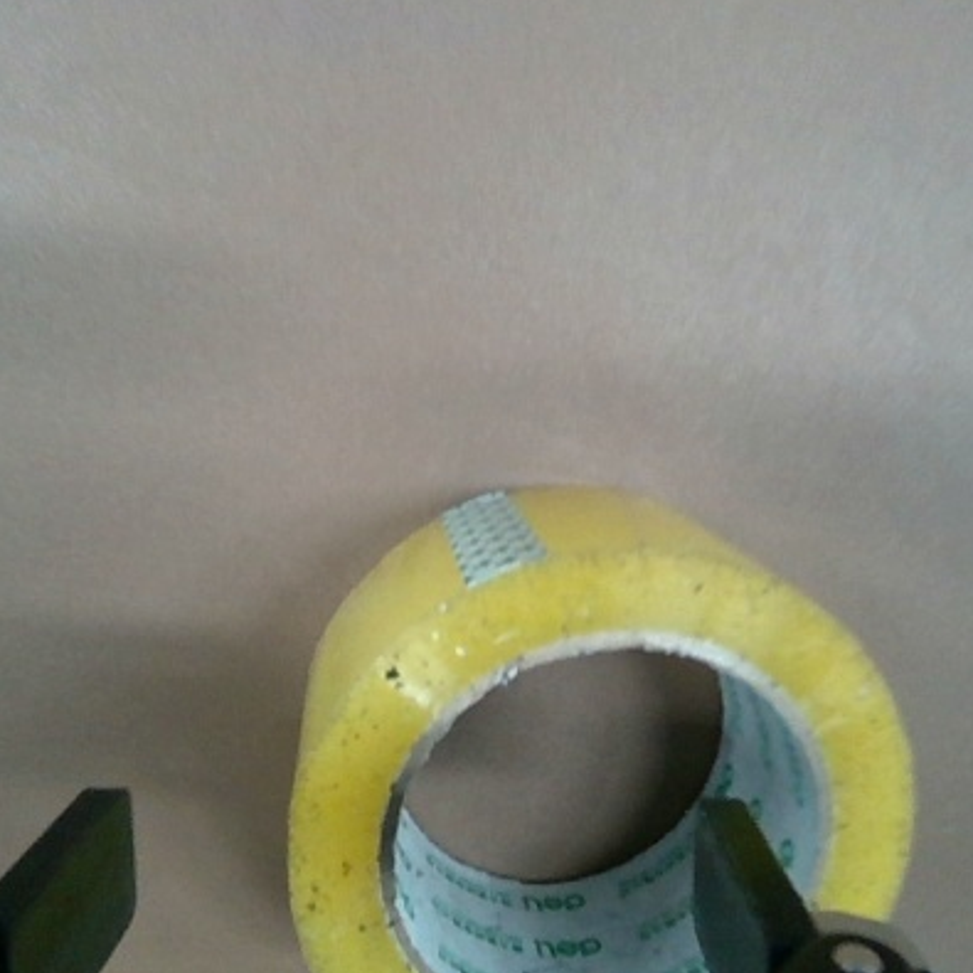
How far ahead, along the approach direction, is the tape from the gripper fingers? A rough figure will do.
1 centimeter
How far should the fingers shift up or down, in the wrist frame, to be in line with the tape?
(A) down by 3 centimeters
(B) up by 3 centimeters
A
